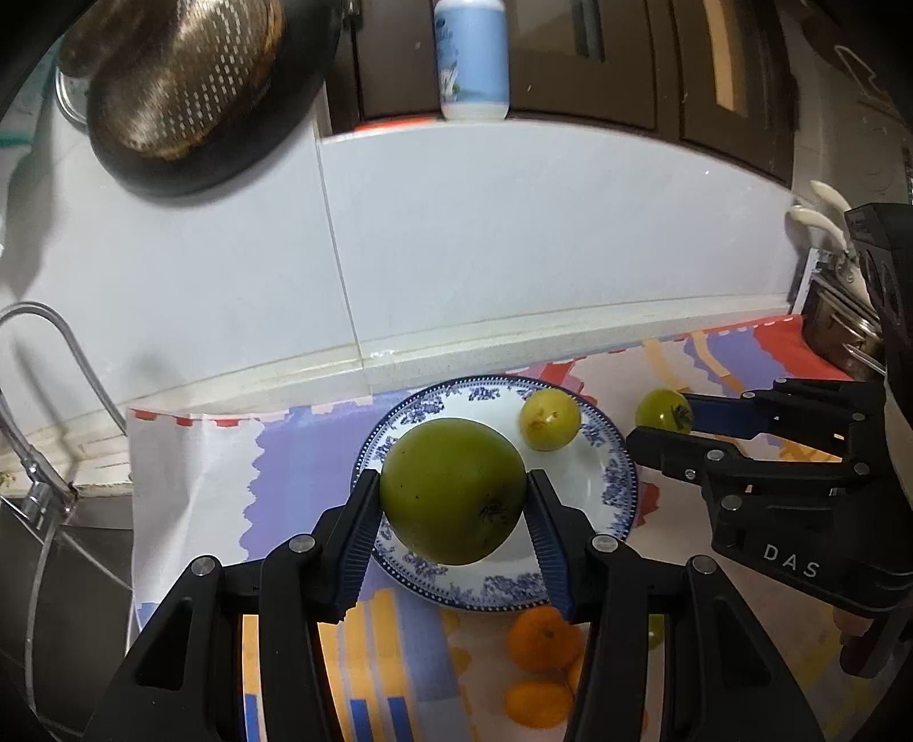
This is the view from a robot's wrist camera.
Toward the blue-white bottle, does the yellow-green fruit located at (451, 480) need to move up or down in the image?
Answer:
Up
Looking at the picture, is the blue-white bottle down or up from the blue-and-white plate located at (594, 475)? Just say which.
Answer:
Up
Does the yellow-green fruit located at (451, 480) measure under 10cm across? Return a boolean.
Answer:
True
